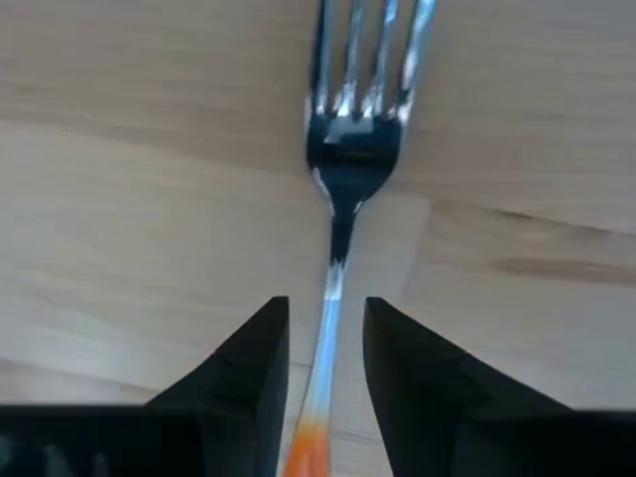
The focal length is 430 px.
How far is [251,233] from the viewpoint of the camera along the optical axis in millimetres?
127

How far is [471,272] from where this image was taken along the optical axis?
5.05 inches

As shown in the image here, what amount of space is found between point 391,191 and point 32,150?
0.10 meters

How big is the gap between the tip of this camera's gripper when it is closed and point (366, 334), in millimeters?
15

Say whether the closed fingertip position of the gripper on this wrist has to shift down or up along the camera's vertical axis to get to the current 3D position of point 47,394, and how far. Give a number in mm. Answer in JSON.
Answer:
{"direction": "down", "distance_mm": 44}

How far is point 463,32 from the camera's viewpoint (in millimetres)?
102

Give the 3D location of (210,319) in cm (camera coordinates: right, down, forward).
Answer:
(-3.7, 2.7, 14.2)

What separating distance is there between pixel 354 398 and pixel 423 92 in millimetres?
103

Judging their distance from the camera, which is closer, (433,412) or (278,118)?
(433,412)

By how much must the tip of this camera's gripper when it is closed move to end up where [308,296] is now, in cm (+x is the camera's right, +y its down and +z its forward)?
(-0.6, 0.0, 2.6)

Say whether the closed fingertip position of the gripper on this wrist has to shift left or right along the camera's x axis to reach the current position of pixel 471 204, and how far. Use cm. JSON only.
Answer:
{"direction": "right", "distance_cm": 3.9}

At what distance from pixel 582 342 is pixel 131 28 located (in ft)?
0.52

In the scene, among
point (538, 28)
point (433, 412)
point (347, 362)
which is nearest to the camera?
point (433, 412)

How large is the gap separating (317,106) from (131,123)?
0.05m

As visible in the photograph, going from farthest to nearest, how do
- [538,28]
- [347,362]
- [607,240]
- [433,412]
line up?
[347,362] > [607,240] > [538,28] > [433,412]

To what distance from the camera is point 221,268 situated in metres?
0.13

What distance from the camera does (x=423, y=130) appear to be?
111 mm

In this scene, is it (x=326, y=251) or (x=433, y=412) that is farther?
(x=326, y=251)

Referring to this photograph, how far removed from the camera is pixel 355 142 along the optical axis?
0.11 m

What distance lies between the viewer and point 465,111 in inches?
4.30

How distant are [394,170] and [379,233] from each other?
19 millimetres

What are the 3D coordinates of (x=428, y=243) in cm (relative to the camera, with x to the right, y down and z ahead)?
(3.1, 0.1, 12.5)

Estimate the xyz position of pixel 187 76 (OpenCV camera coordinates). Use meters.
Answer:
(-0.034, -0.043, 0.109)

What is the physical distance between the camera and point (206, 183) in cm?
12.1

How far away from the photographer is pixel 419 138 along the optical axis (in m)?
0.11

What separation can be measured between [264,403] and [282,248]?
70 millimetres
